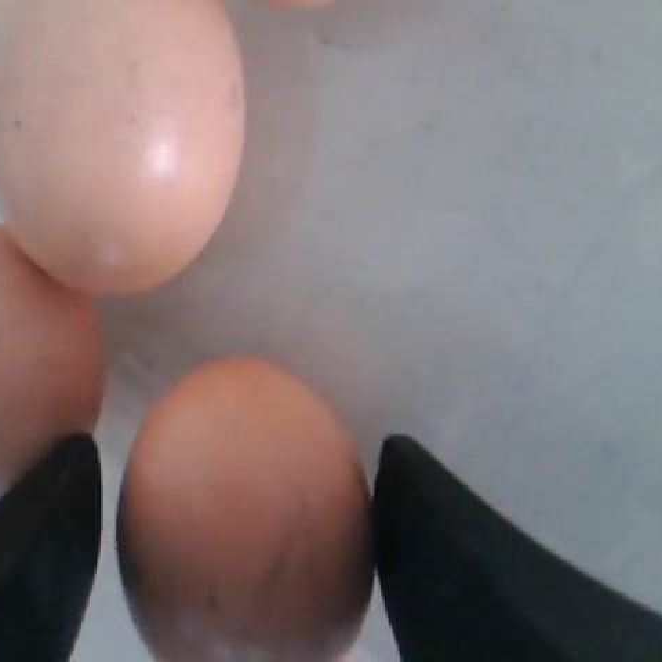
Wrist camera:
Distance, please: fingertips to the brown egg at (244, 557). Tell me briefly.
The gap between the jaw tips and the brown egg at (244, 557) is about 0.026 metres.
